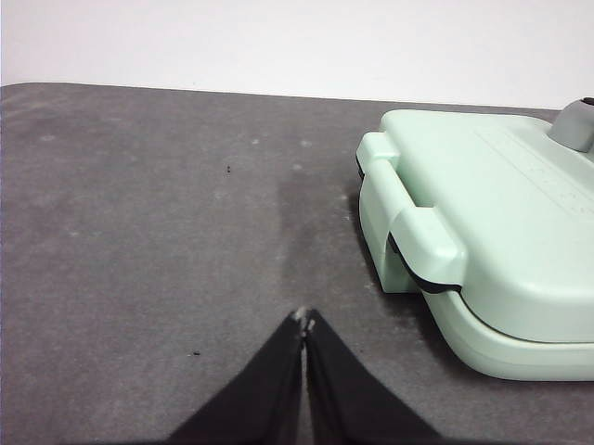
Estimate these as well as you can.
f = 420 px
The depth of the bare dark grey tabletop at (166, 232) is 14 in.
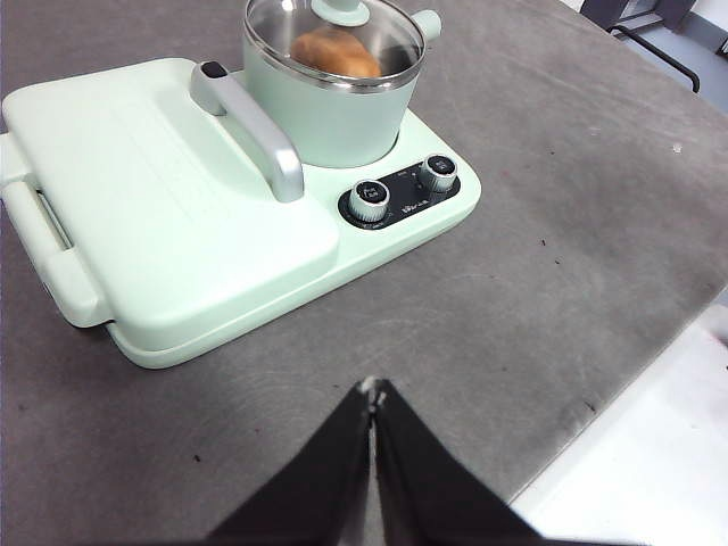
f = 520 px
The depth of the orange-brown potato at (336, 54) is 18 in.
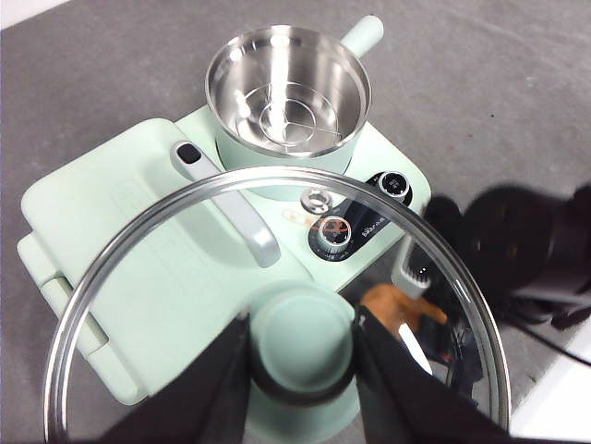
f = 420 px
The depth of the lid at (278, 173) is 7 in.
